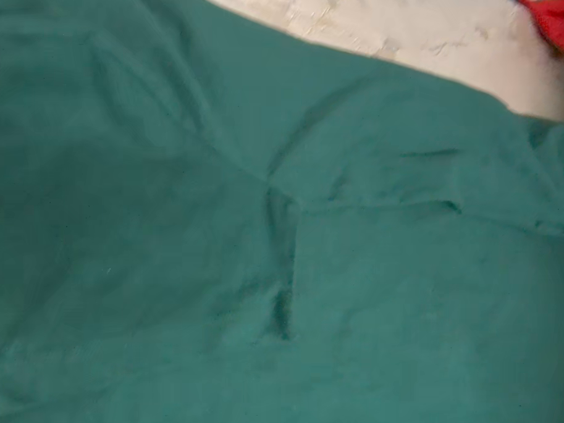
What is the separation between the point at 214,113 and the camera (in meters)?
0.283

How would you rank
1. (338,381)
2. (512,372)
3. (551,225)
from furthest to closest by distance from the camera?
(551,225) > (512,372) > (338,381)

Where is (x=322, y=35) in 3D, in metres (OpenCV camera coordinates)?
(0.030, -0.143, 0.396)

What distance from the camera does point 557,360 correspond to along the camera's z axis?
1.478ft

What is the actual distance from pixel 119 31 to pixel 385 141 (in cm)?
23.9

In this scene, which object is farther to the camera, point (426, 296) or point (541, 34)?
point (541, 34)

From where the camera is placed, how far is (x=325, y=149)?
0.346 m

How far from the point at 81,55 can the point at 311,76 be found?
0.633 feet

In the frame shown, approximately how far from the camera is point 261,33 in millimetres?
346

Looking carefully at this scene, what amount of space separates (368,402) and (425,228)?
0.504ft

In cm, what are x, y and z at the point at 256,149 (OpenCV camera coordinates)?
(-2.0, -4.0, 30.0)

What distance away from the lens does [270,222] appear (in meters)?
0.295

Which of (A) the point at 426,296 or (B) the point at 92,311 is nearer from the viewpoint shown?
(B) the point at 92,311

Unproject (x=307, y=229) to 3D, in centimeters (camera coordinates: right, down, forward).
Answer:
(1.6, 1.3, 31.7)

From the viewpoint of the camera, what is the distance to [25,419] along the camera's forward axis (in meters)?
0.173

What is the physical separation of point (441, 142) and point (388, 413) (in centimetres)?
24.1

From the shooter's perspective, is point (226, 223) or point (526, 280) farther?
point (526, 280)

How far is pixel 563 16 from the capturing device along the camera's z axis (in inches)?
24.88

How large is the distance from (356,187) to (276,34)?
0.132m

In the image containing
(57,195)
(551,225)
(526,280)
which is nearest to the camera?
(57,195)

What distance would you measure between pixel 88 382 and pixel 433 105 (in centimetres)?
38.4

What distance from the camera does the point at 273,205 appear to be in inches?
11.77

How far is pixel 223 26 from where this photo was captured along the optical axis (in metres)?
0.323
